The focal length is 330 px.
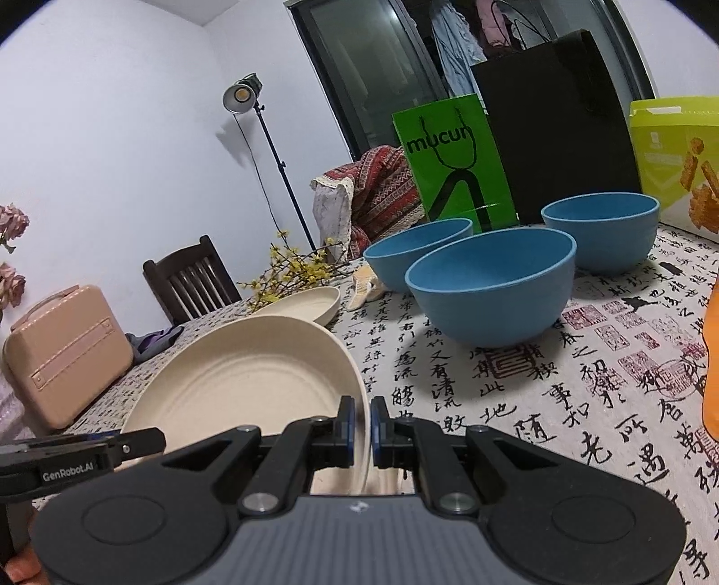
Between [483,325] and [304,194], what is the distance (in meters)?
1.873

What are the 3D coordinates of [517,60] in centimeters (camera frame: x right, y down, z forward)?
(27.8, -46.7, 40.0)

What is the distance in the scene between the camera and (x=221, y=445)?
0.080 metres

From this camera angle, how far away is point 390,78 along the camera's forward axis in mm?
1718

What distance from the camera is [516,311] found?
0.698 feet

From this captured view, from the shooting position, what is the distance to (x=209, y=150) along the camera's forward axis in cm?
150.5

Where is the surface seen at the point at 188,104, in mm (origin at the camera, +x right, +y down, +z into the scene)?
(-941, -1206, 1349)

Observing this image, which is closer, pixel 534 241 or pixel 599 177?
pixel 534 241

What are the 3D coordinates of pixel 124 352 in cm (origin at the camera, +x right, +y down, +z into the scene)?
(-57.9, 6.6, 67.2)

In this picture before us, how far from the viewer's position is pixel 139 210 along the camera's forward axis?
3.313ft

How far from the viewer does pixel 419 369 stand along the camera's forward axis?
11.38 inches

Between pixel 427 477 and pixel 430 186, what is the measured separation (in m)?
0.612

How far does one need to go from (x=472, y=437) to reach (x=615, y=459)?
126mm

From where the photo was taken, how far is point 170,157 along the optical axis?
1.202m

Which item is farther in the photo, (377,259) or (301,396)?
(377,259)

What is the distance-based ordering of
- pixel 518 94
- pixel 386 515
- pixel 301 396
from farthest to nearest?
pixel 518 94 → pixel 301 396 → pixel 386 515

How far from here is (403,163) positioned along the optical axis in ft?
3.639

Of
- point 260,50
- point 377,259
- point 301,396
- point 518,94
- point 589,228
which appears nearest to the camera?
point 301,396

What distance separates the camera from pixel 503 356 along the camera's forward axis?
0.256 metres

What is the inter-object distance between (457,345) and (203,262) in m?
1.271

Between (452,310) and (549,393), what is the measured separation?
92mm

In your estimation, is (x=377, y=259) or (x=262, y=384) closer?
(x=262, y=384)

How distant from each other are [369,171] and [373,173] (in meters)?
0.016
